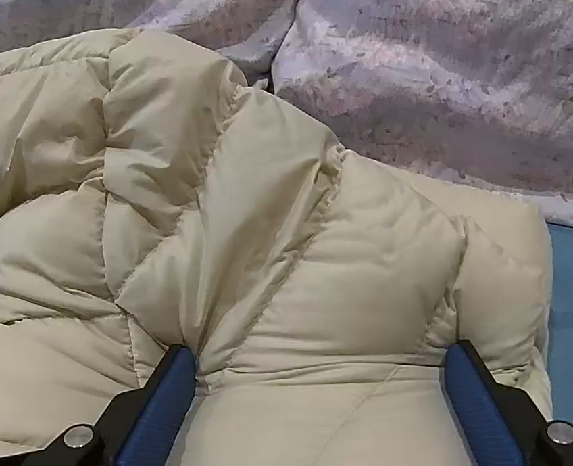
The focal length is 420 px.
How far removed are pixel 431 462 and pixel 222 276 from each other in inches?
2.73

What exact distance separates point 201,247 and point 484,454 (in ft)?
0.285

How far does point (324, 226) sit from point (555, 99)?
157 millimetres

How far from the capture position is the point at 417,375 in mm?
104

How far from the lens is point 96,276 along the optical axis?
0.369 feet

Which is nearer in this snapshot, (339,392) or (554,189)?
(339,392)

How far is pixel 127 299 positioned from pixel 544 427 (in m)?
0.109

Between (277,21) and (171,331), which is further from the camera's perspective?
(277,21)

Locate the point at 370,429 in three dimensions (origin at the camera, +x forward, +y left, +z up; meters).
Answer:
(0.090, -0.019, -0.047)

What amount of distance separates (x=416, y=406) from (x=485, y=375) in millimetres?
19

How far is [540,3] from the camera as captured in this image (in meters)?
0.150

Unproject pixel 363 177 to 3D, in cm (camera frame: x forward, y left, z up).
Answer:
(11.2, -2.1, 1.5)

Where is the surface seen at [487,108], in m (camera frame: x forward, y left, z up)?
(0.188, -0.101, 0.065)

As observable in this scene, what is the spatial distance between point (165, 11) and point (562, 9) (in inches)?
8.54

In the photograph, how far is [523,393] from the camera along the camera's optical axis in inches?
3.12

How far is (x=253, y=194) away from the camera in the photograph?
0.107 metres

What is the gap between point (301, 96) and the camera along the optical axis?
8.99 inches

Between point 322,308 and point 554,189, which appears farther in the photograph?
point 554,189

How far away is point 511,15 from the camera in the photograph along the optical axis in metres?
0.160

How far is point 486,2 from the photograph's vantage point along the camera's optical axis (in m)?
0.164

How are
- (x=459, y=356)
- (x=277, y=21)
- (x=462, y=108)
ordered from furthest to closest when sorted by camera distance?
1. (x=277, y=21)
2. (x=462, y=108)
3. (x=459, y=356)

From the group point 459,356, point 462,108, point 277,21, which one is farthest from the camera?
point 277,21

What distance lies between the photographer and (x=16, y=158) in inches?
4.38
